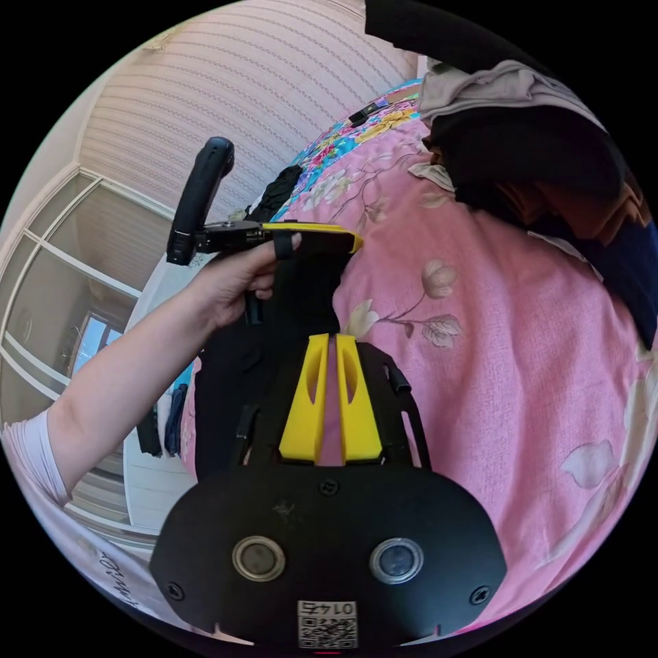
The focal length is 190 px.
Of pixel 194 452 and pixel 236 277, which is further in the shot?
pixel 194 452

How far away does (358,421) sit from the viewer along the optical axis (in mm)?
68

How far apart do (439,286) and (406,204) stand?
11.8cm

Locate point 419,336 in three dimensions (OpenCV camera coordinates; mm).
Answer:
(57, 0, 115)

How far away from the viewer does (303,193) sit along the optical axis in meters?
0.45

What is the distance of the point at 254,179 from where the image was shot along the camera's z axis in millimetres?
1160

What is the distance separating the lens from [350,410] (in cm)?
7.2

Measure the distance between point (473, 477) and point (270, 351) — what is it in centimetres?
24.9

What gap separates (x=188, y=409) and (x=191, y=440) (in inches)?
4.99

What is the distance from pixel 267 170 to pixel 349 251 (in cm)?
159.5

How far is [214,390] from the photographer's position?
0.37m

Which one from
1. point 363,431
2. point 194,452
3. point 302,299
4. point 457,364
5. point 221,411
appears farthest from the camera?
point 194,452

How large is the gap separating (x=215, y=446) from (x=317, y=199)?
52.2cm

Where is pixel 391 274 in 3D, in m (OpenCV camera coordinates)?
(0.051, -0.052, 0.152)

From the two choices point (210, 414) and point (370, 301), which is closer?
point (370, 301)

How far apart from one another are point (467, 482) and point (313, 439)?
0.284 feet

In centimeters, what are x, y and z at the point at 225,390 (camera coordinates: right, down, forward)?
(-19.9, 10.2, 32.3)

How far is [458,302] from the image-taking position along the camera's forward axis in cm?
10.3

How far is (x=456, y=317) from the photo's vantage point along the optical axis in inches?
3.99

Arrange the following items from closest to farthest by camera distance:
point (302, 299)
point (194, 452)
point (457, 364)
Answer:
1. point (457, 364)
2. point (302, 299)
3. point (194, 452)

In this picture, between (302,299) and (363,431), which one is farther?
(302,299)

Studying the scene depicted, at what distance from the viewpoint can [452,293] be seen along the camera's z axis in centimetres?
10.9

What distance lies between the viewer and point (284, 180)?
621 mm
